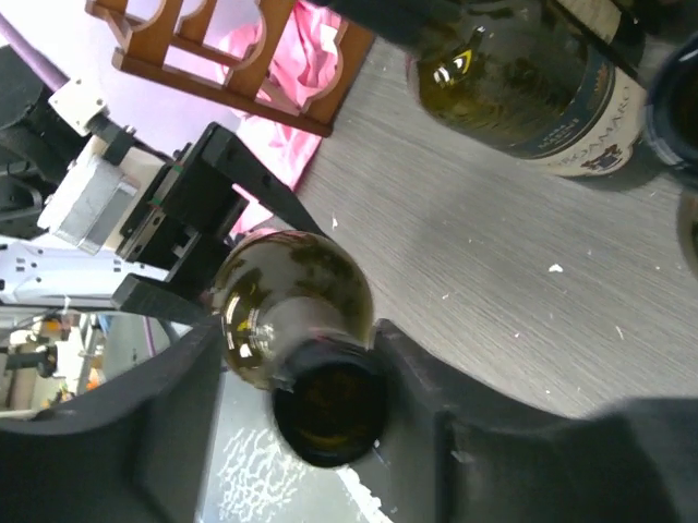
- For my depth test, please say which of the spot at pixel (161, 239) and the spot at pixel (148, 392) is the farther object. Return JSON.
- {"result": "spot at pixel (161, 239)"}
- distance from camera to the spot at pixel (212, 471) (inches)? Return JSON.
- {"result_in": 30.0}
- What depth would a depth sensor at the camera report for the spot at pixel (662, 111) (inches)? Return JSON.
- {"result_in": 3.1}
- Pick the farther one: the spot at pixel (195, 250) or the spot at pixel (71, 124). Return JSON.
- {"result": "spot at pixel (195, 250)"}
